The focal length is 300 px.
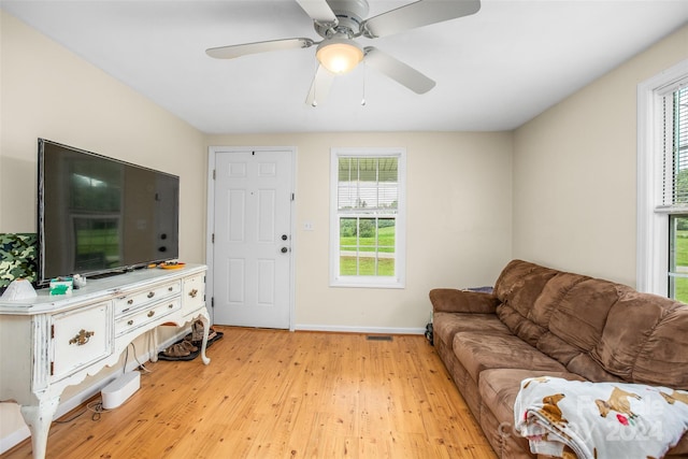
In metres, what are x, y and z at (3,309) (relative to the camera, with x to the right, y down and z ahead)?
(-1.53, 0.36, 1.33)

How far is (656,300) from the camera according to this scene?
158cm

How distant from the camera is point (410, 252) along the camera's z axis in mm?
3596

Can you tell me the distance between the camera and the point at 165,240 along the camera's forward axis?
8.73ft

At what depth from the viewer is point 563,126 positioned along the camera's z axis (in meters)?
2.65

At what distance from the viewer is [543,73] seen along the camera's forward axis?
221 centimetres

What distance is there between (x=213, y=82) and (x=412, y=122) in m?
2.01

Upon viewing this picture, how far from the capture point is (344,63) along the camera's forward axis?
1471 millimetres

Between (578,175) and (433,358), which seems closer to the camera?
(578,175)

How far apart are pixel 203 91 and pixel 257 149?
114cm

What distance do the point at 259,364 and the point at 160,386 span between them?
2.57ft

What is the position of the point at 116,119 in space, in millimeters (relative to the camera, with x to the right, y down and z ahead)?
(-1853, -894, 2410)

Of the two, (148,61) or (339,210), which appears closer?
(148,61)

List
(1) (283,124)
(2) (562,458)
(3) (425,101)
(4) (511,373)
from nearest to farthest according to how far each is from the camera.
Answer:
(2) (562,458) → (4) (511,373) → (3) (425,101) → (1) (283,124)

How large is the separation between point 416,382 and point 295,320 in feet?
5.54

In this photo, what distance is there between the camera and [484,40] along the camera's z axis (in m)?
1.83

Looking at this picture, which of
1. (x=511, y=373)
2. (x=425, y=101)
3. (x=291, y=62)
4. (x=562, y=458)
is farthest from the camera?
(x=425, y=101)

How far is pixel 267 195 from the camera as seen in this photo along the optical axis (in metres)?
3.67

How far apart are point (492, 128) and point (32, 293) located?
13.5 feet

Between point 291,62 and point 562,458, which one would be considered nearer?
point 562,458

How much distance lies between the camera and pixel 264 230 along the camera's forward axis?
12.1ft

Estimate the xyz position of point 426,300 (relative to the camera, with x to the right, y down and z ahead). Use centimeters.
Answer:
(100, 86, 358)

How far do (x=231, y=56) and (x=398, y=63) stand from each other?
0.90m
